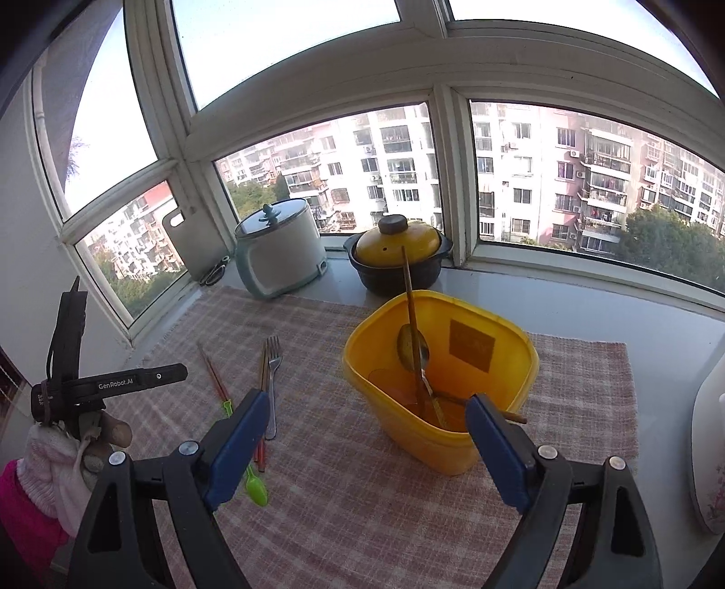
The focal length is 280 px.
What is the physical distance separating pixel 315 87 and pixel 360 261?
1.102 ft

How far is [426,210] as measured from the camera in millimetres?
531

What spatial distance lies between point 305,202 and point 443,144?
0.302 metres

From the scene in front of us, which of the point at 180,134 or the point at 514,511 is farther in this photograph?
the point at 180,134

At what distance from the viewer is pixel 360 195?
571 millimetres

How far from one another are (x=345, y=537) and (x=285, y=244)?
0.483m

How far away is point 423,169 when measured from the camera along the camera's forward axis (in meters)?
0.470

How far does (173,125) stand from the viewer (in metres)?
0.512

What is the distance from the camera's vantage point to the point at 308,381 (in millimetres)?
388

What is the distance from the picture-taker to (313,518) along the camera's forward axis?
24.0 centimetres

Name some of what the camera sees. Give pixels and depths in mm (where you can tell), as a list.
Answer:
- floral white vessel [707,453]
- fork [272,376]: 403 mm
- metal spoon [405,349]: 272 mm
- yellow tub [435,376]

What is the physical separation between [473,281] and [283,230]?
14.29 inches

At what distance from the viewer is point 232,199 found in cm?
73.8

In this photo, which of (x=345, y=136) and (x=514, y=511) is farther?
(x=345, y=136)

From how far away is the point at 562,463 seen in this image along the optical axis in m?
0.059

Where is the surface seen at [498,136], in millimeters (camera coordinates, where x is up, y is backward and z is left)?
(304, -361, -226)

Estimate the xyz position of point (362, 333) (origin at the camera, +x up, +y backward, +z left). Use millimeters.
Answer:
(-15, -241, 3)
